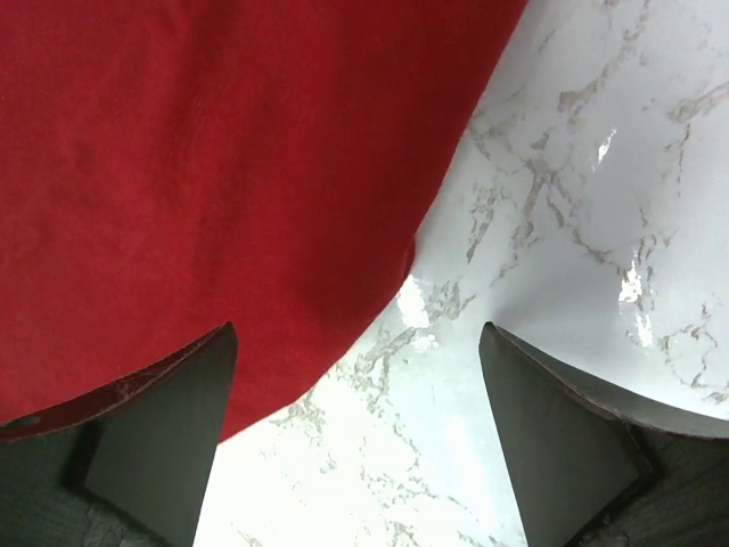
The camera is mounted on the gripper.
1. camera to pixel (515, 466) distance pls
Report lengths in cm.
11.6 centimetres
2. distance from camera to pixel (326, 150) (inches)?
5.6 inches
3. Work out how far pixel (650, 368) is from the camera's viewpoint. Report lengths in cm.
13.9 centimetres
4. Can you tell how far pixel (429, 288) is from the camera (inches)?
6.1 inches
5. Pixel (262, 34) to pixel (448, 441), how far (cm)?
16.2 centimetres
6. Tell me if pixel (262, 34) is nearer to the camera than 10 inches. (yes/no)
Yes
